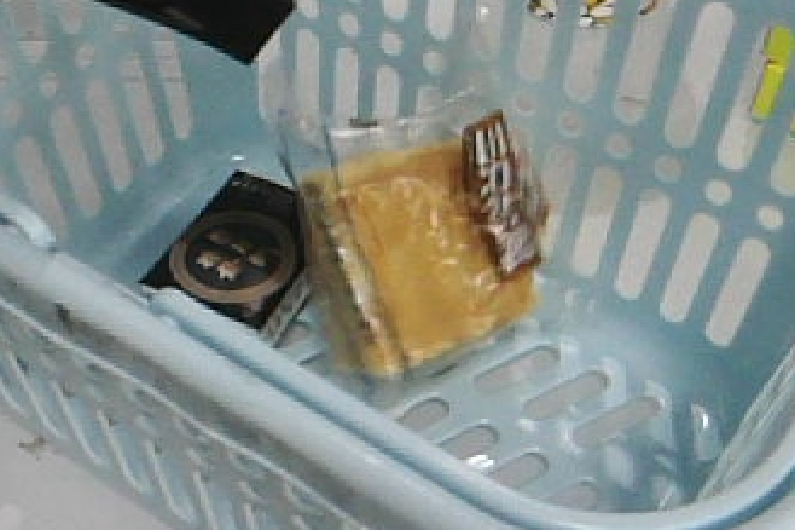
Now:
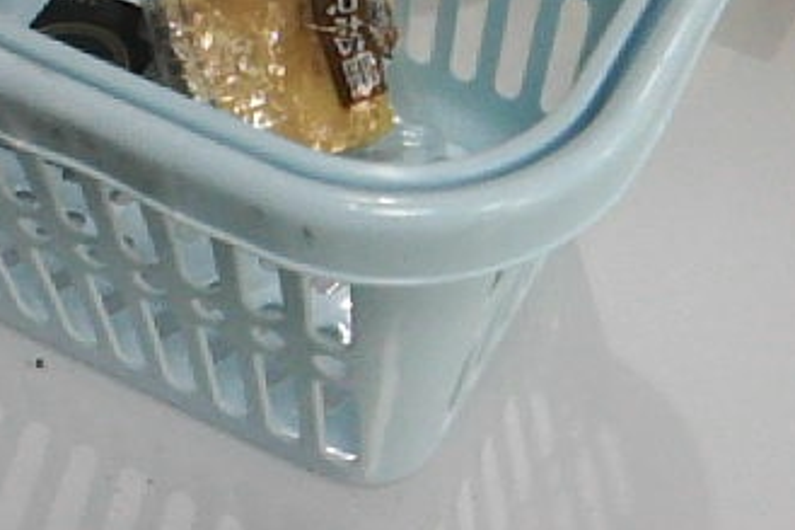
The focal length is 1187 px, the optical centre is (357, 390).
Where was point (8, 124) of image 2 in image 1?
[203, 416]
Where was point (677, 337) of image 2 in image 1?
out of view
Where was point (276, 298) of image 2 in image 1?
out of view
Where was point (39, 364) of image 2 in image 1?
out of view
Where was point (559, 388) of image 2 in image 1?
out of view
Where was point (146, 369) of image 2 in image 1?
out of view
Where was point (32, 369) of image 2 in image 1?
out of view
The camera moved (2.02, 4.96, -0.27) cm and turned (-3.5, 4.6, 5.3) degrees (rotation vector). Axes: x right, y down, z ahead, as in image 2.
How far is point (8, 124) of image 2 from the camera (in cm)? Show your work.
Same point in image 1: (203, 416)
Lens distortion: small
With the camera's turn undone = (203, 416) rotated by (3.5, -4.6, -5.3) degrees = (105, 362)
Disparity in y = 362 - 124 = 238 px
Pixels from centre = 362 - 390 = -28 px
Depth = (focal length * move down - pixels from centre * move ahead) / disparity = (1187 * 4.96 - (-28) * (-0.27)) / 238 = (5887.52 - 7.56) / 238 = 5879.96 / 238 = 24.7 cm
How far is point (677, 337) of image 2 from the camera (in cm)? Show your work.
Same point in image 1: out of view, so can't triangulate
Depth ~ 43.7 cm
